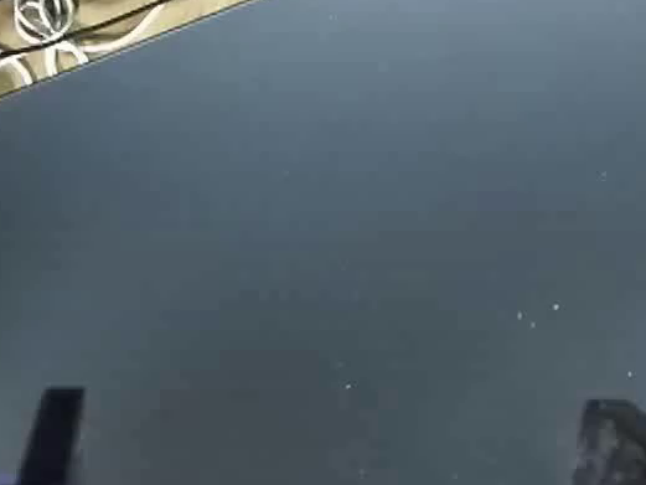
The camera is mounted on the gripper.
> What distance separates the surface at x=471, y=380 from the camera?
53.2 cm.
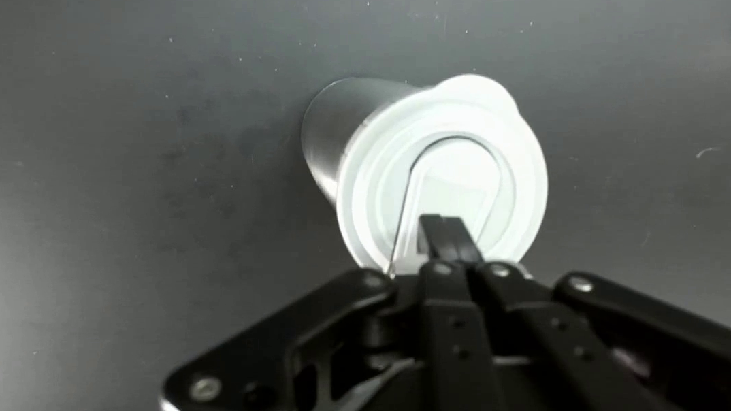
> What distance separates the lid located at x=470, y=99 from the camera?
18.9 cm.
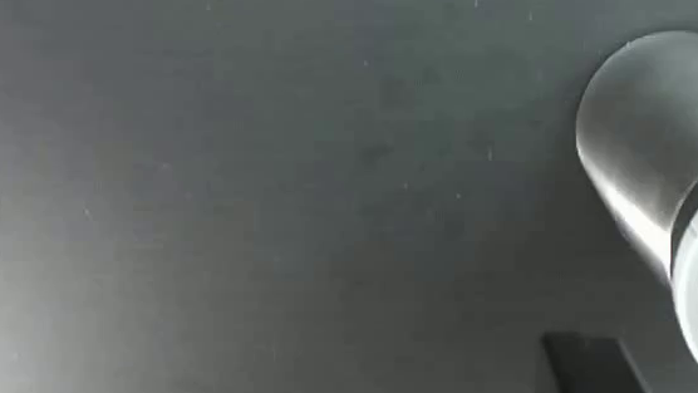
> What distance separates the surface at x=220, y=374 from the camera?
56.6 cm.
